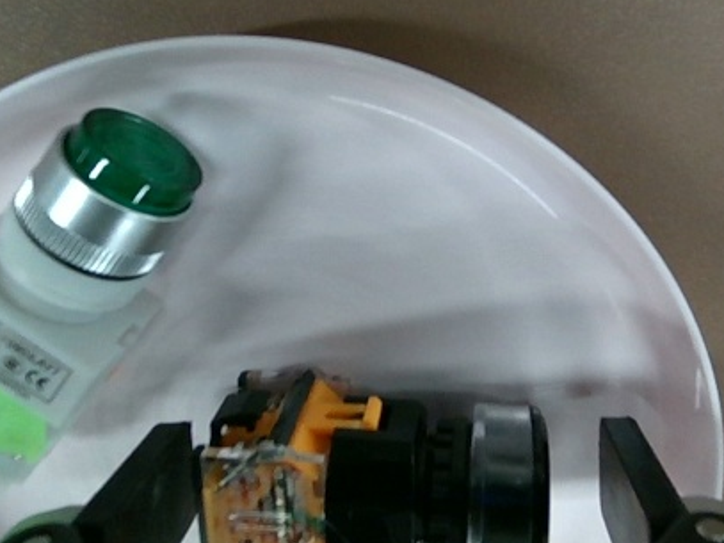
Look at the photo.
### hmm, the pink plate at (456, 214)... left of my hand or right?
Going by the photo, right.

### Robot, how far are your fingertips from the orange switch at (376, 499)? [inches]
1.4 inches, roughly.

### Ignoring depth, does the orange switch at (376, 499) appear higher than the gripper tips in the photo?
No.

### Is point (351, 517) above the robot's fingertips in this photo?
No.

